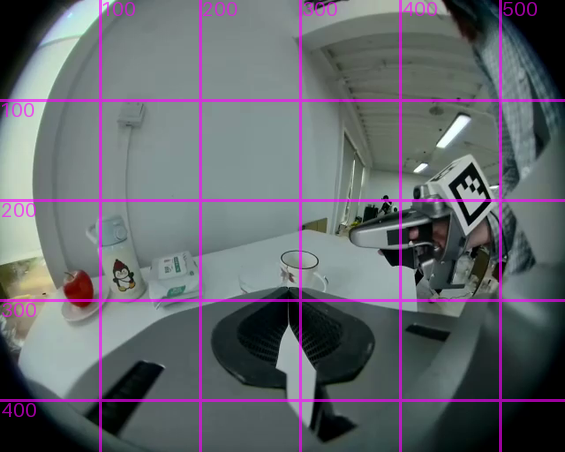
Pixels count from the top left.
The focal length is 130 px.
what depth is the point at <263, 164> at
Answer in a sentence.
The distance from the camera to the point at <263, 164> is 69.8 centimetres.
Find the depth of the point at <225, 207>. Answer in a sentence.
Judging by eye, the point at <225, 207> is 58.2 centimetres from the camera.
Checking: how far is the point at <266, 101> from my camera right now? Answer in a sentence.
Along the camera's viewing axis, the point at <266, 101> is 59.6 centimetres out.
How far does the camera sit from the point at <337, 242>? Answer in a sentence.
Seen from the camera, the point at <337, 242> lies at a depth of 66.3 centimetres.
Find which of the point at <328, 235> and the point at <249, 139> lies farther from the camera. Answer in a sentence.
For the point at <328, 235> versus the point at <249, 139>, the deeper object is the point at <328, 235>.
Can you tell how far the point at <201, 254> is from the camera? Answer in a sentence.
Measured from the camera, the point at <201, 254> is 52.3 centimetres away.
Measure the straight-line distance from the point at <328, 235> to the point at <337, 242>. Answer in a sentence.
The distance of the point at <328, 235> from the point at <337, 242> is about 11.1 centimetres.
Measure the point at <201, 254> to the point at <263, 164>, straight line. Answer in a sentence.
The distance of the point at <201, 254> from the point at <263, 164> is about 56.1 centimetres.
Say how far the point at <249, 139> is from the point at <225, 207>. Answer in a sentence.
The vector from the point at <249, 139> to the point at <225, 207> has a length of 36.0 centimetres.
